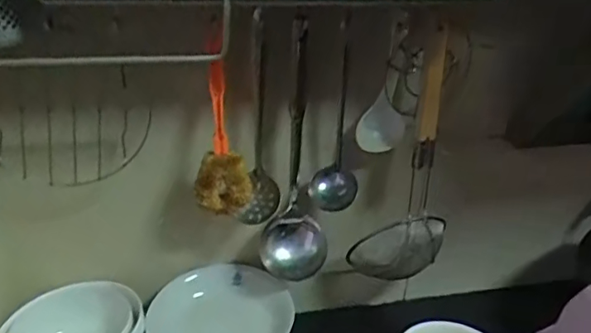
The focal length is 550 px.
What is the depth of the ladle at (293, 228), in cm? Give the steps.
Edges: (294, 18), (293, 281)
Physical span across the line of sight ≈ 34.4 cm
Apparent span = sqrt((294 - 293)^2 + (281 - 18)^2) = 263 px
Distance = focal length * physical span / apparent span = 550 * 34.4 / 263 = 71.9 cm
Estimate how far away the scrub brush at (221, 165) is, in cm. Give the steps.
Edges: (209, 66), (243, 208)
Physical span across the line of sight ≈ 17.9 cm
Apparent span = sqrt((243 - 209)^2 + (208 - 66)^2) = 146 px
Distance = focal length * physical span / apparent span = 550 * 17.9 / 146 = 67.4 cm
